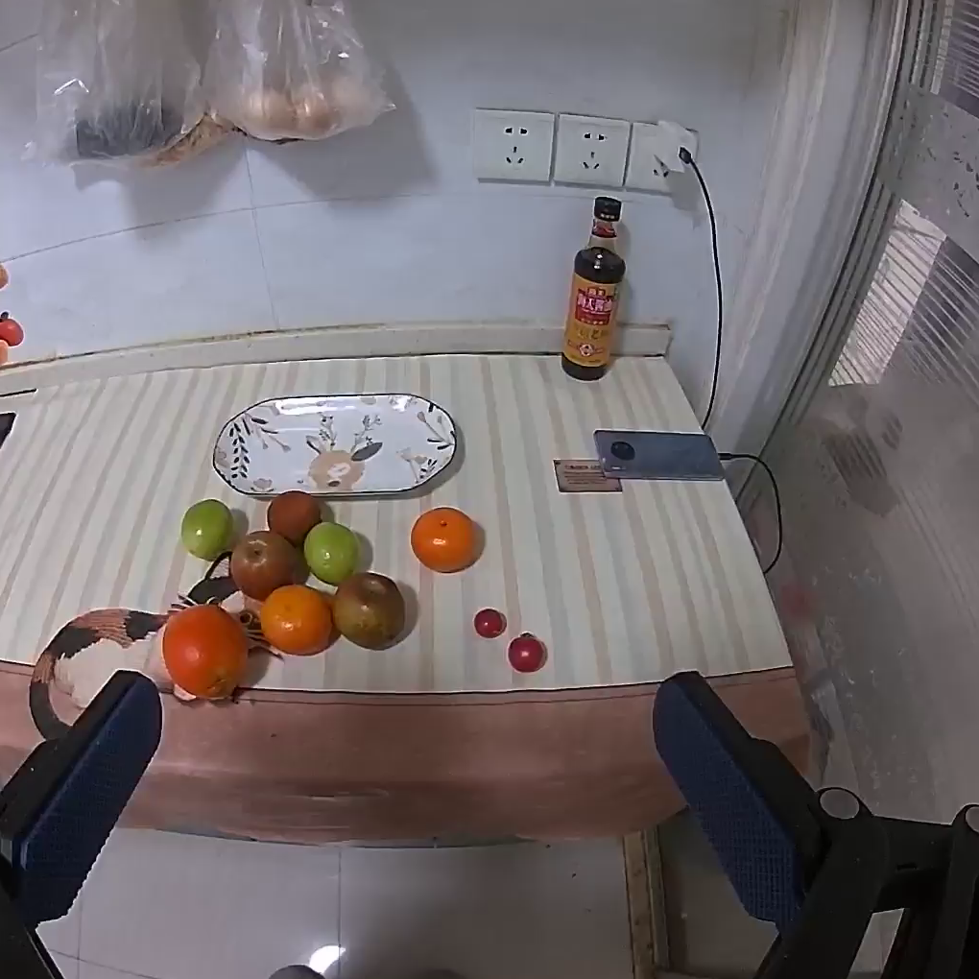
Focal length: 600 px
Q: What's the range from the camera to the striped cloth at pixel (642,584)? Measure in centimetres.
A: Approximately 55.1 centimetres.
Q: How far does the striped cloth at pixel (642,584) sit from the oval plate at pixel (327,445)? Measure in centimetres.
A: Around 37.8 centimetres.
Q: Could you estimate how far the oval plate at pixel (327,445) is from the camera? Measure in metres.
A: 0.679 metres or so.
